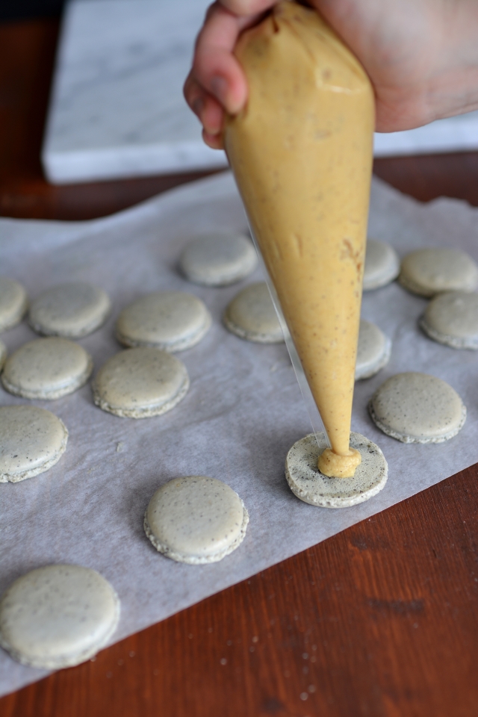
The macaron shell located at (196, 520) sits 40.6cm from the camera.
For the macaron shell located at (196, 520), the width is 4.0cm.
